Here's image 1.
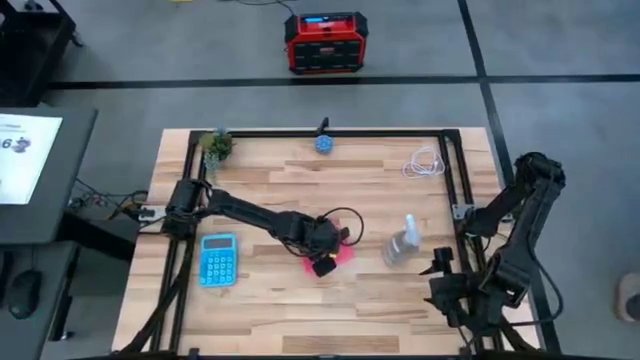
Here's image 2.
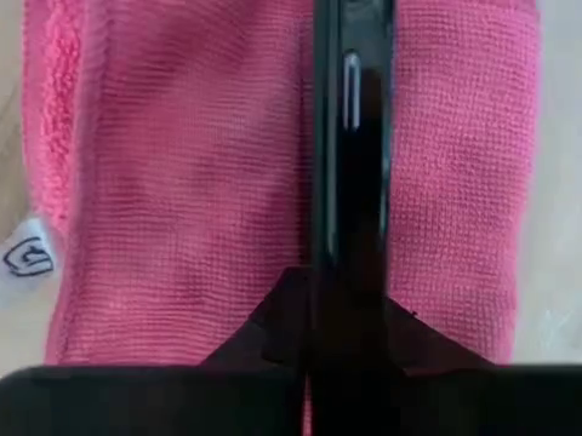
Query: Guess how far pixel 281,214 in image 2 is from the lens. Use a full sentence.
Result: The z-distance from the camera to pixel 281,214 in image 2 is 110 millimeters.
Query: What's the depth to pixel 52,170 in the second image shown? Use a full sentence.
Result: From the lens, pixel 52,170 in the second image shown is about 107 millimeters away.
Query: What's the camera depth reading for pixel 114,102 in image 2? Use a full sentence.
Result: Measured from the camera, pixel 114,102 in image 2 is 107 millimeters away.
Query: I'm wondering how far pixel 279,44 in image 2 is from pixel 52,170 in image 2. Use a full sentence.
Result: Going straight from pixel 52,170 in image 2 to pixel 279,44 in image 2 covers 72 millimeters.
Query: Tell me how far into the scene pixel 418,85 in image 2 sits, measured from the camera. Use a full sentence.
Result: Pixel 418,85 in image 2 appears at a camera distance of 111 millimeters.
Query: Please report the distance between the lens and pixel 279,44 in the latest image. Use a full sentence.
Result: Seen from the camera, pixel 279,44 in the latest image lies at a depth of 109 millimeters.
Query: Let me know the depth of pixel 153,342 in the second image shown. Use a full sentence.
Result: The picture puts pixel 153,342 in the second image shown at a depth of 110 millimeters.
